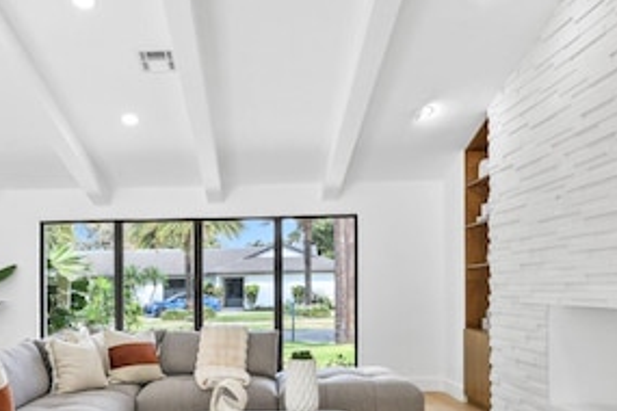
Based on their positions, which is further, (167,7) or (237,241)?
(237,241)

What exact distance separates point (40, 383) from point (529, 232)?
3.56 m

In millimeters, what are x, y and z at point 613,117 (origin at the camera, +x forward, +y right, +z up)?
(4275, 1672, 463)

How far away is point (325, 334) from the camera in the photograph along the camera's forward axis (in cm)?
783

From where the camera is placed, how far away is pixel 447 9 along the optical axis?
16.3ft

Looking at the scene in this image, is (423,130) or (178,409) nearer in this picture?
(178,409)

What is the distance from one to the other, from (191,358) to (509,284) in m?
2.53

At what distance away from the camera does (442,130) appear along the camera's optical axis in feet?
22.0

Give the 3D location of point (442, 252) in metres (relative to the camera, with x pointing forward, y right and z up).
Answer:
(7.75, 1.38, -0.51)

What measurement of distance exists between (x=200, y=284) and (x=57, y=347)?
2.98m

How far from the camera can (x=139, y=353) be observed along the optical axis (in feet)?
17.2

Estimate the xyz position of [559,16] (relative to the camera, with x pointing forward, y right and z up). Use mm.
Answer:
(5012, 1593, 1191)

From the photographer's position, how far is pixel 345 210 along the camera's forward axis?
7787 millimetres

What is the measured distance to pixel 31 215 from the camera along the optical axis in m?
7.65

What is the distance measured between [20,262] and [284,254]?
286 centimetres

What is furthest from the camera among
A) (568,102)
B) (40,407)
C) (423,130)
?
(423,130)

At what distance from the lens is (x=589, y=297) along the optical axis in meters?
4.44

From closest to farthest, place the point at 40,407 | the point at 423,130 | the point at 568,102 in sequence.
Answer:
1. the point at 40,407
2. the point at 568,102
3. the point at 423,130

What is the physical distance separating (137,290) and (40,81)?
3.09 m

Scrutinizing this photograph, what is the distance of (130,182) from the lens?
7.59m

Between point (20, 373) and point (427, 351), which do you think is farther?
point (427, 351)

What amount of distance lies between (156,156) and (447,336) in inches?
137

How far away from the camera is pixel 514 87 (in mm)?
5786
